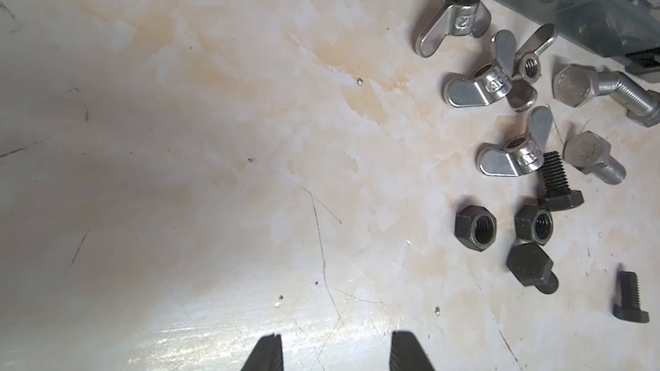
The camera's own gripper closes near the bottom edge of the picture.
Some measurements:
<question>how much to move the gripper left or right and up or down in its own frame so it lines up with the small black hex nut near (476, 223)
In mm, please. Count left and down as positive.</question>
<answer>-82, 39</answer>
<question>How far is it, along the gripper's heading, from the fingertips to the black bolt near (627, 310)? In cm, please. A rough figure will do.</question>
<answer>12</answer>
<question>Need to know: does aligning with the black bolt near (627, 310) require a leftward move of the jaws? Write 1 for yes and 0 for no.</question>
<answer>0</answer>
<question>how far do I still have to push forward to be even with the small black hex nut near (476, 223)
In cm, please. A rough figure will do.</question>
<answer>11</answer>
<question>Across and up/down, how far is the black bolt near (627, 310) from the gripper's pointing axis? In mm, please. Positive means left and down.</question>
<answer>-212, 125</answer>
